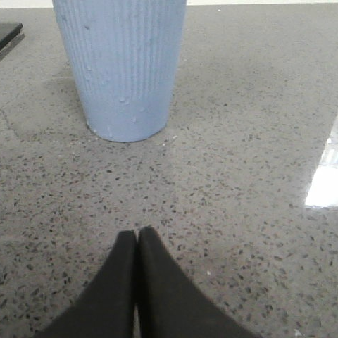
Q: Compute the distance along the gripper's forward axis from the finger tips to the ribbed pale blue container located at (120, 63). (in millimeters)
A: About 90mm
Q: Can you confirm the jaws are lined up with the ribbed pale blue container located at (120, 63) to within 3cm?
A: No
